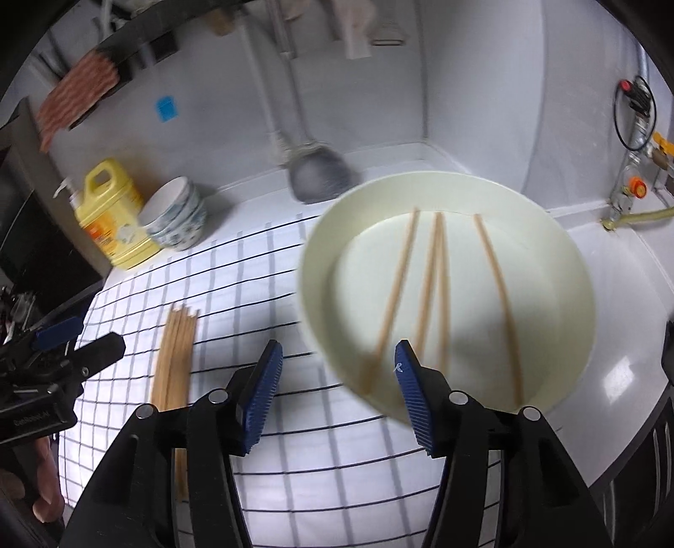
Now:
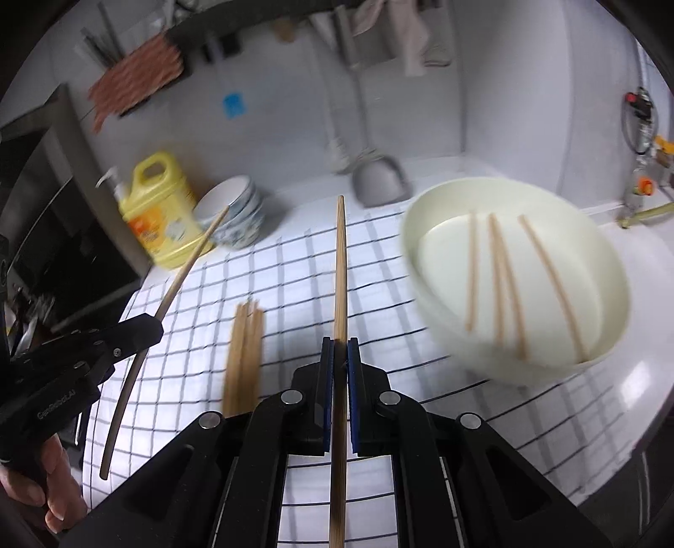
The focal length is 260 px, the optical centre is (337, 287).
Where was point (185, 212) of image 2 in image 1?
[132, 217]
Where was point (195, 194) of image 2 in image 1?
[142, 198]
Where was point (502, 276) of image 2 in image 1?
[435, 289]
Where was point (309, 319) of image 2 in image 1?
[231, 329]
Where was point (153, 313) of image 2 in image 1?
[109, 315]
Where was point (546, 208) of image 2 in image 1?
[506, 206]
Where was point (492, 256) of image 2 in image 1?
[428, 263]
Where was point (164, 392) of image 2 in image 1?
[115, 393]
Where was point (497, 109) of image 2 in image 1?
[457, 92]
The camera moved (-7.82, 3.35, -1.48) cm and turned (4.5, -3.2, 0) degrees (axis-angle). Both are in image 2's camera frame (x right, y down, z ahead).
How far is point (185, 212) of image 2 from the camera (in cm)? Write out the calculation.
In image 1: (132, 217)
Lens distortion: too large to triangulate
Depth ≈ 38.2 cm
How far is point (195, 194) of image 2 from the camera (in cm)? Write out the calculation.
In image 1: (142, 198)
Lens distortion: too large to triangulate
Depth ≈ 43.4 cm
